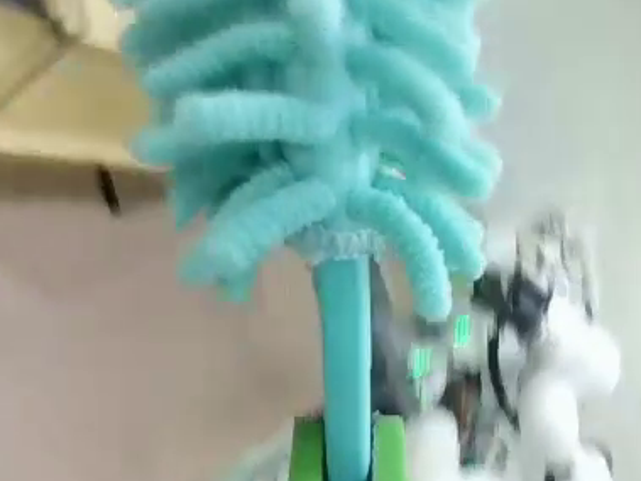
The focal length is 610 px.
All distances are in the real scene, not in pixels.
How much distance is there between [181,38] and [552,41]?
374.8 centimetres

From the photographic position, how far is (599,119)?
10.955ft

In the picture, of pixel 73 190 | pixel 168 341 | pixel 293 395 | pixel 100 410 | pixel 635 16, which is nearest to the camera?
pixel 100 410

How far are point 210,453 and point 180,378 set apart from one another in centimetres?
12.9

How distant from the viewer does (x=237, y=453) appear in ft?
3.247

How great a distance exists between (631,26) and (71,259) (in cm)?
347.2

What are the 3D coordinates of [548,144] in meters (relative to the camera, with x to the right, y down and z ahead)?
(1.352, -0.588, 3.467)

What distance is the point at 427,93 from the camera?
0.103 metres

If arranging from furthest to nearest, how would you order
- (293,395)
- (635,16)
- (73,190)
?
1. (635,16)
2. (293,395)
3. (73,190)

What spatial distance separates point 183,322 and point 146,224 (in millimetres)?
176

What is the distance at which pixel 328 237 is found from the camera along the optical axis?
0.109 meters

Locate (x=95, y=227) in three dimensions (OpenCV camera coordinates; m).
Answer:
(-0.339, -0.023, 0.887)

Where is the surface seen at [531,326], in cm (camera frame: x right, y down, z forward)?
(32.6, 12.9, 90.3)

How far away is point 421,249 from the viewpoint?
4.34 inches

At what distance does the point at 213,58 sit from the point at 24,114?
0.606 m

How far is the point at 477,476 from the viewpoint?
3.795 ft

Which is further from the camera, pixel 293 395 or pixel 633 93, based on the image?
pixel 633 93

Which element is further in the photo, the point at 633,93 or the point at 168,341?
the point at 633,93

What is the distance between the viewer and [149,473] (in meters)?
0.798

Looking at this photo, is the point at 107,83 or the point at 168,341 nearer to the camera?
the point at 107,83

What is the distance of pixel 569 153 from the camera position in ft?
11.254

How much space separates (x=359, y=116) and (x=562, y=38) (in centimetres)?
375.1

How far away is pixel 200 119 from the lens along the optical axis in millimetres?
98
